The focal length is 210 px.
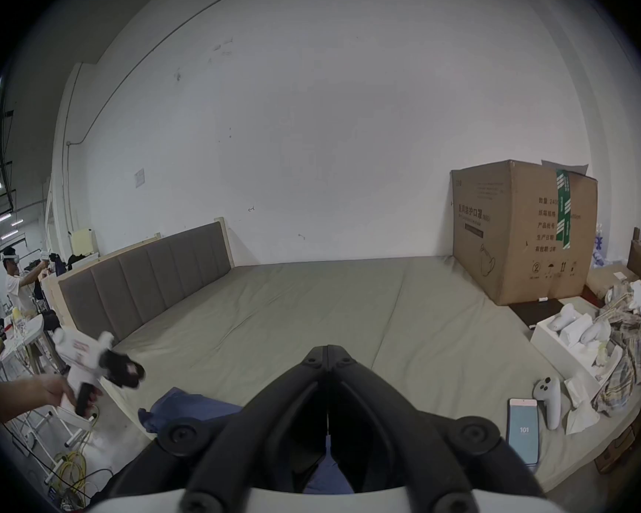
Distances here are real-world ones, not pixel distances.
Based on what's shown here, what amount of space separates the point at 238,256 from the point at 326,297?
0.93 m

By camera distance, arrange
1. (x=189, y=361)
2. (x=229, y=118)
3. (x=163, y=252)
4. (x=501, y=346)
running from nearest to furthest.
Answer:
(x=501, y=346) → (x=189, y=361) → (x=163, y=252) → (x=229, y=118)

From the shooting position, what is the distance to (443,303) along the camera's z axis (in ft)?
2.12

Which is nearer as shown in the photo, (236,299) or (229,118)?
(236,299)

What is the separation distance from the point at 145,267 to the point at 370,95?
150.8cm

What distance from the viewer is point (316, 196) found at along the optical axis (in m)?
1.23

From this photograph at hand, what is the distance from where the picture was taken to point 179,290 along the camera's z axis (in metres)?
1.00

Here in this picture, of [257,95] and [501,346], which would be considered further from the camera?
[257,95]

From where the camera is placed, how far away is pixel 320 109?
1.05 m

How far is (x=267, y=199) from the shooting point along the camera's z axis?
51.43 inches

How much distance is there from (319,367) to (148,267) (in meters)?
1.13

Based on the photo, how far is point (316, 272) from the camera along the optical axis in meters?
1.14

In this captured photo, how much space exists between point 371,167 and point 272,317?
3.046 feet

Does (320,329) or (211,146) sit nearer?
(320,329)

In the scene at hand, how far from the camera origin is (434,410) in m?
0.29

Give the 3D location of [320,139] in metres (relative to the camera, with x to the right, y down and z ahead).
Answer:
(-0.005, -0.683, 1.114)

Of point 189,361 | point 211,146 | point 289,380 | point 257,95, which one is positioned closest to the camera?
point 289,380

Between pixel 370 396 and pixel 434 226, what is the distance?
4.069ft

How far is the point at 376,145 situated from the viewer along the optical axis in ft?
3.44

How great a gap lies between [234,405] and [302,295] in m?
0.56

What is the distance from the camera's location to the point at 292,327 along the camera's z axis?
26.04 inches

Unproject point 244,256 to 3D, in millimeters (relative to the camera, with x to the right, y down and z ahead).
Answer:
(-553, 1, 1479)

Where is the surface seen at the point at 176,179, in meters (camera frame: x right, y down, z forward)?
(-1.217, -0.655, 1.438)
